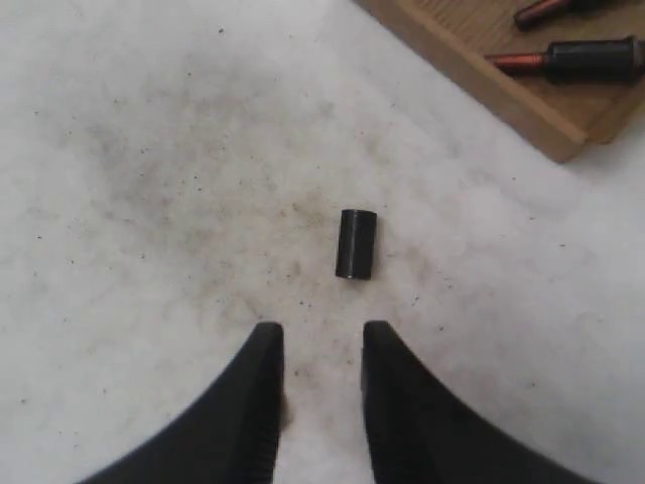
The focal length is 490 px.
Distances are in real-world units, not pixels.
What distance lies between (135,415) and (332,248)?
5.31 inches

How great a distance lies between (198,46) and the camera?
0.288 m

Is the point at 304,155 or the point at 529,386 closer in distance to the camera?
the point at 529,386

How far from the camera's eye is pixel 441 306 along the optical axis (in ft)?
0.792

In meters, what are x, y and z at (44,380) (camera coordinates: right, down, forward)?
(-0.152, 0.088, 0.271)

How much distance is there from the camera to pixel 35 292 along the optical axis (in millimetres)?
280

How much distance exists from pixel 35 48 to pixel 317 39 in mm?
178

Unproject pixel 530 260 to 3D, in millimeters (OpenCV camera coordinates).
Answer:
(100, 20, 238)

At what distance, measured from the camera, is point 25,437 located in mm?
268

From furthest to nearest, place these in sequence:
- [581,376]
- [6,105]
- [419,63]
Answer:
[6,105], [419,63], [581,376]

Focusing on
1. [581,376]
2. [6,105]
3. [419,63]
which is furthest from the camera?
[6,105]

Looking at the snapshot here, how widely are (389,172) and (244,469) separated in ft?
0.672

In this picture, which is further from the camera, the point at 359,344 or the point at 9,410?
the point at 9,410

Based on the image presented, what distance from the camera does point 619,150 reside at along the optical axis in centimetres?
23.9

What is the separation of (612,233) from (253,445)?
0.218 metres

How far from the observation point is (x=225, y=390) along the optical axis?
3.31 inches

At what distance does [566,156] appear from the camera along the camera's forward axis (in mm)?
227

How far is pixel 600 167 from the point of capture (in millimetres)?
239

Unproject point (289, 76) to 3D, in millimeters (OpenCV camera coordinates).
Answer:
(-19, -80, 275)

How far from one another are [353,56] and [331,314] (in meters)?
0.139

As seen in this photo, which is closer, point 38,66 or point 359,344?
point 359,344

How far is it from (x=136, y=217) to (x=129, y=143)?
0.044 meters

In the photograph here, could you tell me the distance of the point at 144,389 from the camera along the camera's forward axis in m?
0.261
